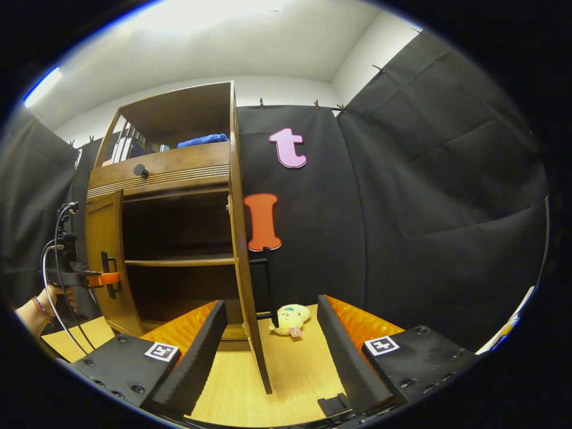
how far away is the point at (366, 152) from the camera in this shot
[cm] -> Approximately 101.6 cm.
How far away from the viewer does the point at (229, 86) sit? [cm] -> Estimated at 66.7 cm.
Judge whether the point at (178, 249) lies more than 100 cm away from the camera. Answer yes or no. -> no
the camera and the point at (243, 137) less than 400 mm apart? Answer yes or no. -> no
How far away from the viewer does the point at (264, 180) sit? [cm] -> 102.1 cm, roughly.
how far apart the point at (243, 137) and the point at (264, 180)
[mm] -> The distance is about 341 mm.
